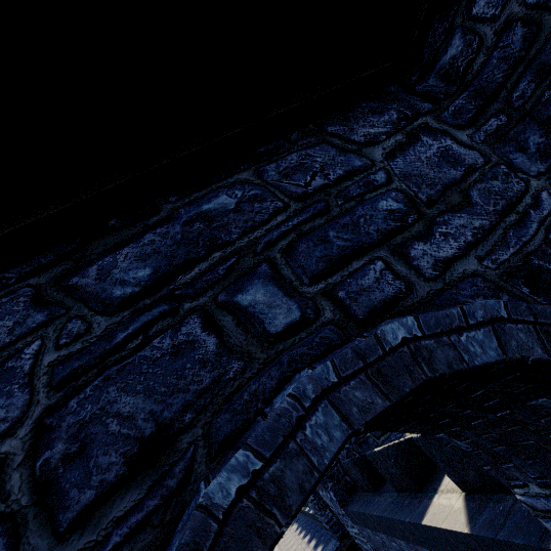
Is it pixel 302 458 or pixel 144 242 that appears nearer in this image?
pixel 302 458

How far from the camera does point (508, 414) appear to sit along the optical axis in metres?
2.25

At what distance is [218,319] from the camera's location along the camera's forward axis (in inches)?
65.2

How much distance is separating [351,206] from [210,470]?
5.35 ft

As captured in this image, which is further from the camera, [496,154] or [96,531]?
[496,154]

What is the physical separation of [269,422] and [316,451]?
0.20m

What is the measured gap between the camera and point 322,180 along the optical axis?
2.24 m

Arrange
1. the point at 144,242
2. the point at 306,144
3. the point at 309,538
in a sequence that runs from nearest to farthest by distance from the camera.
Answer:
the point at 144,242 → the point at 306,144 → the point at 309,538

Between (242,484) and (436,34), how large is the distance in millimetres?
3694

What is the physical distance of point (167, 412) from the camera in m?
1.42

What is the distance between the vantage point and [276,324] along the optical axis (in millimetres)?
1654

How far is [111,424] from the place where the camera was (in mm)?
1393

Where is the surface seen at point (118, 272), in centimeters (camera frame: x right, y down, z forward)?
(-85, -2, 178)

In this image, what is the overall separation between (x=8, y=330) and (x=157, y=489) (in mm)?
1033

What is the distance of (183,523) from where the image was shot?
1.18 m

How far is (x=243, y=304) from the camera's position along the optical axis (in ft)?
5.59

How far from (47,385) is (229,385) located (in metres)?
0.79

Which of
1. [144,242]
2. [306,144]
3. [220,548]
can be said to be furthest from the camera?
[306,144]

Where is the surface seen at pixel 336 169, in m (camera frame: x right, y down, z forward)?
(0.44, -0.77, 2.31)

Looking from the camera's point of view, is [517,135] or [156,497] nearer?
[156,497]

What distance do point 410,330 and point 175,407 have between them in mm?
1109

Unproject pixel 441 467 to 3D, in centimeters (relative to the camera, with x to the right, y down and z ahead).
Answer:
(265, 303, 538)

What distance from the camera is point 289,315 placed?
168 centimetres
